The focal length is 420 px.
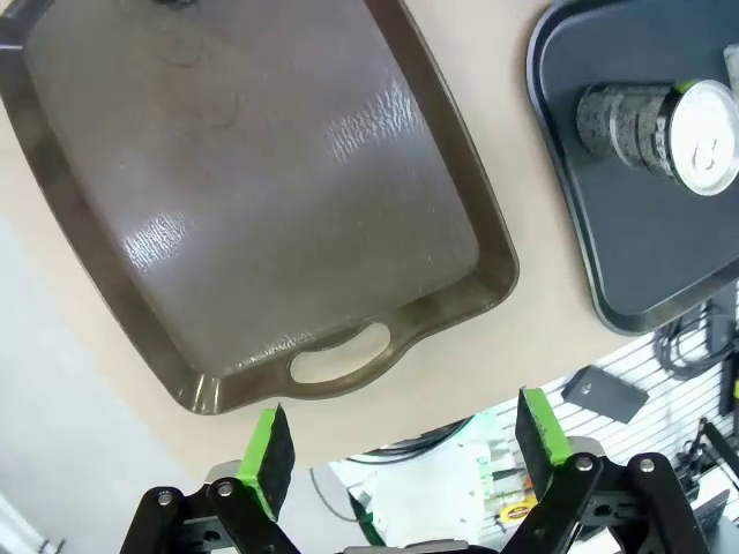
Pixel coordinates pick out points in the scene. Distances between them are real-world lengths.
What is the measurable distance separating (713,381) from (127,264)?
2.761 feet

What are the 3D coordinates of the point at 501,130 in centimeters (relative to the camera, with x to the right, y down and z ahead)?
(8.1, -11.0, 25.1)

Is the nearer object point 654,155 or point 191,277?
point 654,155

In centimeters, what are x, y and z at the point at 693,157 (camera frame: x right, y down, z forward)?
(14.3, -6.4, 14.3)

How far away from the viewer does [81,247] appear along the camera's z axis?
0.260 m

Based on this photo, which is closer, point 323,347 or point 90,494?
point 323,347

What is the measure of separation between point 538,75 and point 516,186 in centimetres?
7.8

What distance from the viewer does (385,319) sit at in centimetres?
30.6

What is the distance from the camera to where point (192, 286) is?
0.972ft

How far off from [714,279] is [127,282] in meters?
0.510

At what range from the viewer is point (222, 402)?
0.323m

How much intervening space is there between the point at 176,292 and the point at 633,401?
24.23 inches

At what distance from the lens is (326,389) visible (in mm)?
299

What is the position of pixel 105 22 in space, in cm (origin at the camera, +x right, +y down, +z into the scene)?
(-19.4, -19.7, 20.4)

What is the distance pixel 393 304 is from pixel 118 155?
0.233 m

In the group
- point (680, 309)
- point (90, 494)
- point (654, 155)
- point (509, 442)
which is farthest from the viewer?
point (90, 494)

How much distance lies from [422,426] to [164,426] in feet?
0.829

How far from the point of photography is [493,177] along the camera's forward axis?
0.870ft

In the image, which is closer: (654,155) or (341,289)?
(654,155)

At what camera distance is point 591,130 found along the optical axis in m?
0.226

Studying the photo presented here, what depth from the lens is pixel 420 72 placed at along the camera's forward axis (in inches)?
8.91

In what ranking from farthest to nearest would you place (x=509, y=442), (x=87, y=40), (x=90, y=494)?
(x=90, y=494)
(x=509, y=442)
(x=87, y=40)

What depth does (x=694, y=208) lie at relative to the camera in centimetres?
27.0
